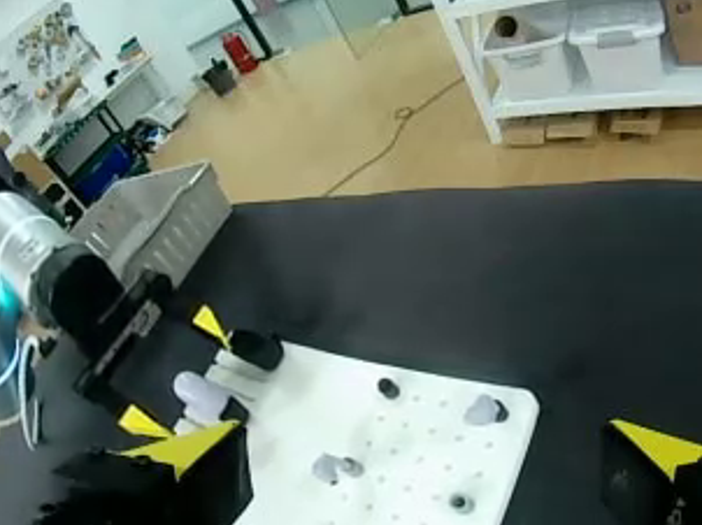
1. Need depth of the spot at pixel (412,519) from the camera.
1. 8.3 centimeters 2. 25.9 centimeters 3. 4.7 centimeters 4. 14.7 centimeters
2
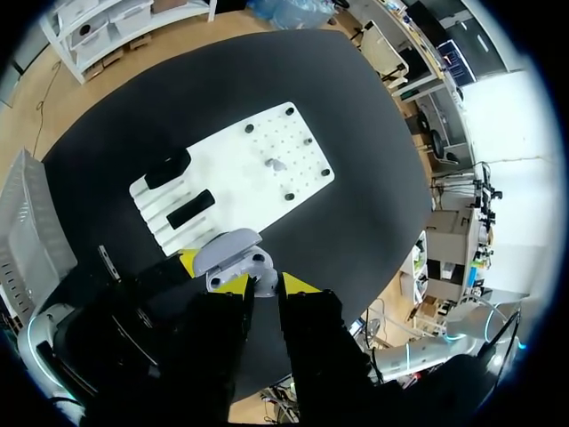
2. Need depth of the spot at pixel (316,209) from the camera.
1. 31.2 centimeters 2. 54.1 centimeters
1
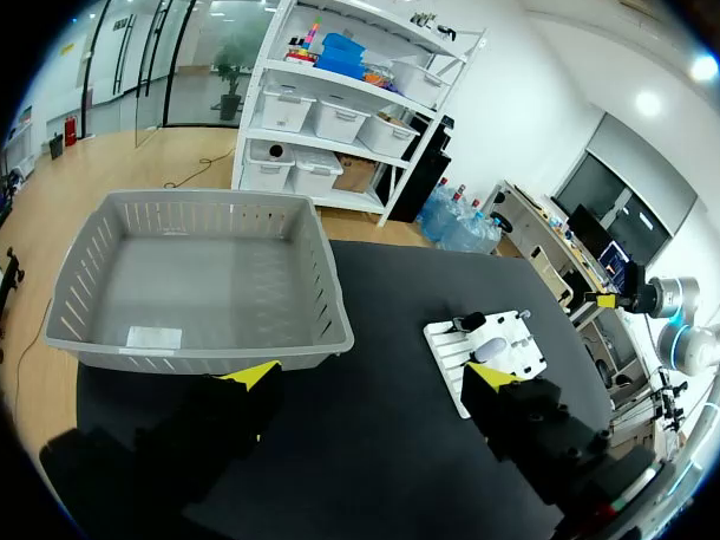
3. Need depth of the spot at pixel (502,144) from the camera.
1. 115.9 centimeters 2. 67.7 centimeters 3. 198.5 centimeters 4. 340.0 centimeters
3
